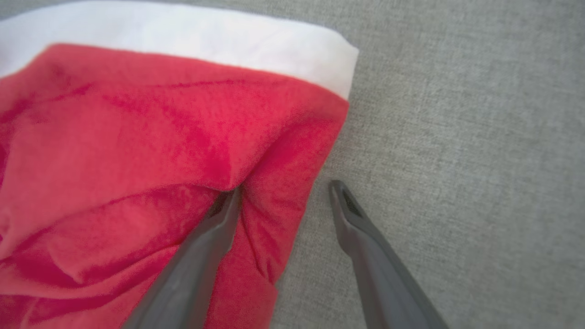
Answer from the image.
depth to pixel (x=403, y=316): 55 mm
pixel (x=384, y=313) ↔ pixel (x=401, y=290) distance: 8 mm
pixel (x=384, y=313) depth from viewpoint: 58 mm
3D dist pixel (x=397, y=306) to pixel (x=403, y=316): 3 mm
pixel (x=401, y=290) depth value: 60 mm
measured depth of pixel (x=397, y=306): 57 mm
